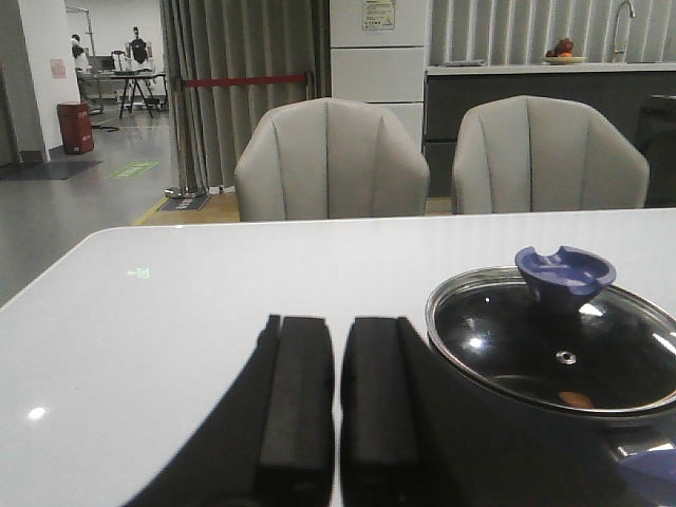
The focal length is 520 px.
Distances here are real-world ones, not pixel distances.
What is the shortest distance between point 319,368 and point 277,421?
0.016 m

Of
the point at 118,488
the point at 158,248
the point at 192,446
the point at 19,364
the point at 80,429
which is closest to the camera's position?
the point at 192,446

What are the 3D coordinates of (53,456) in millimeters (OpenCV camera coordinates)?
(-204, 162, 373)

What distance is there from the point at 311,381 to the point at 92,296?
601 mm

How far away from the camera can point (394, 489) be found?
8.2cm

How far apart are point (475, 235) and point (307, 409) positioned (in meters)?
0.751

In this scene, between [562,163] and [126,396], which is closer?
[126,396]

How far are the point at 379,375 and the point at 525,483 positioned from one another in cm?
3.3

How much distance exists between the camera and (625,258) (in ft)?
2.329

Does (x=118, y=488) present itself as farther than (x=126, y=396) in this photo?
No

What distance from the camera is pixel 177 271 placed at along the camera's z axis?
0.687m

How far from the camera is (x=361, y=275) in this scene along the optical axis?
2.202 feet

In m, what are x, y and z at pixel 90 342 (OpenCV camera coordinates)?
(-0.248, 0.112, 0.520)

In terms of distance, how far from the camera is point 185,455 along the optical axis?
0.079 m

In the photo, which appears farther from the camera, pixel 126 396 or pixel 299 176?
pixel 299 176

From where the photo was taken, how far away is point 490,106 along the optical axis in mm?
1368

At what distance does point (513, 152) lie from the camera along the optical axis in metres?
1.356

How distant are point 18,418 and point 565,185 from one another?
128.8cm

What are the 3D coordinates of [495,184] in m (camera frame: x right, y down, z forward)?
(0.405, -0.118, 1.341)

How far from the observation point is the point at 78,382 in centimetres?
45.7

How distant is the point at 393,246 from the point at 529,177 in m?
0.756

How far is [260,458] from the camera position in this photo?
7.9 centimetres

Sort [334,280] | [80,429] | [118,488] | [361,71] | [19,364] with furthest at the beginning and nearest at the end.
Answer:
[361,71]
[334,280]
[19,364]
[80,429]
[118,488]
